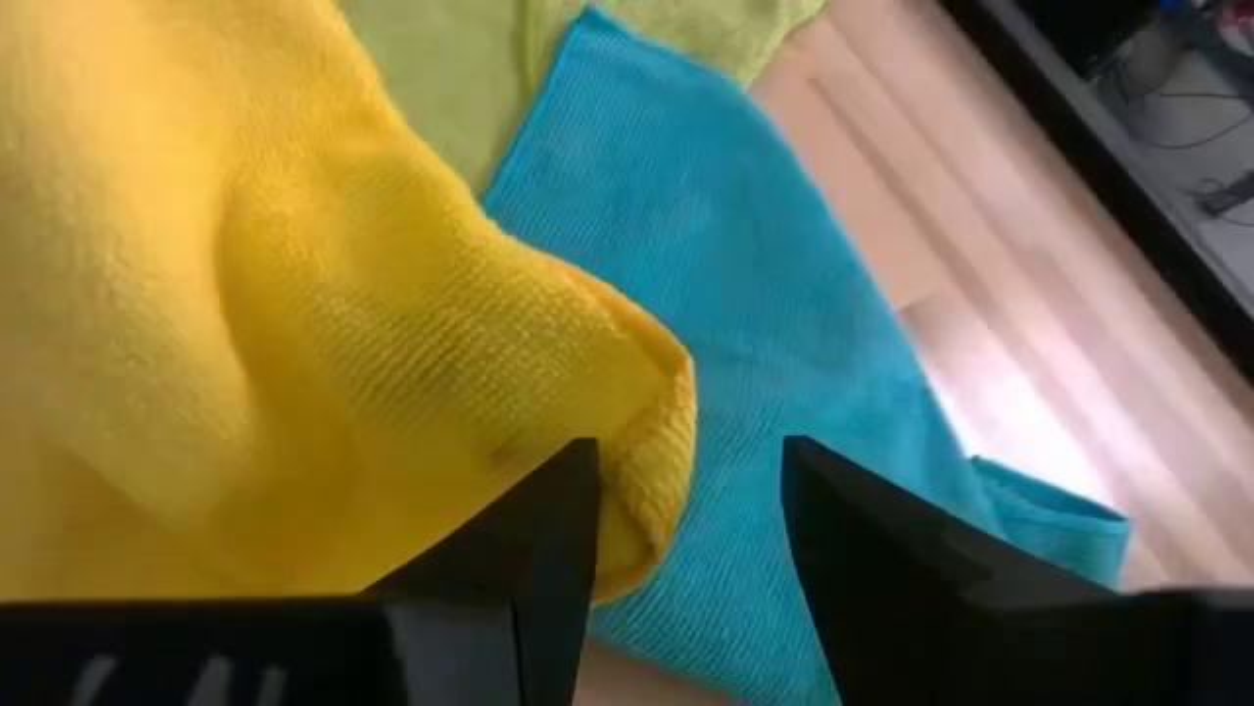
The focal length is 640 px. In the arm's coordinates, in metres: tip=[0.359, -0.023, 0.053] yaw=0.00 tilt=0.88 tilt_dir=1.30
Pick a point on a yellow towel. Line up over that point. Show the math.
Yellow towel: pixel (302, 359)
Going straight down, the gripper lands at: (671, 482)
Offset right in the picture ≈ -0.073 m
Offset up in the picture ≈ 0.027 m
Picture right, in the arm's axes = (cos(yaw), sin(yaw)) = (cos(0.00), sin(0.00)) = (1.000, 0.000)
Picture up, in the arm's axes = (-sin(yaw), cos(yaw)) = (0.000, 1.000)
Move = offset right · picture right + offset up · picture up = -0.073 · (1.000, 0.000) + 0.027 · (0.000, 1.000) = (-0.073, 0.027) m
Goal = tip + move = (0.359, -0.023) + (-0.073, 0.027) = (0.286, 0.004) m
Length of the move = √((-0.073)² + 0.027²) = 0.078 m
Lined up before moving (within 0.02 m)? 0.078 ≥ 0.02, so no
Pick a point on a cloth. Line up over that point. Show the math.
Cloth: pixel (651, 185)
Going straight down, the gripper lands at: (671, 482)
Offset right in the picture ≈ 0.012 m, after correcting for the viewing angle (in raw pixels, the point is left of the landing spot)
Offset up in the picture ≈ 0.114 m
Picture right, in the arm's axes = (cos(yaw), sin(yaw)) = (cos(0.00), sin(0.00)) = (1.000, 0.000)
Picture up, in the arm's axes = (-sin(yaw), cos(yaw)) = (0.000, 1.000)
Move = offset right · picture right + offset up · picture up = 0.012 · (1.000, 0.000) + 0.114 · (0.000, 1.000) = (0.012, 0.114) m
Goal = tip + move = (0.359, -0.023) + (0.012, 0.114) = (0.371, 0.091) m
Length of the move = √(0.012² + 0.114²) = 0.115 m
Lined up before moving (within 0.02 m)? 0.115 ≥ 0.02, so no
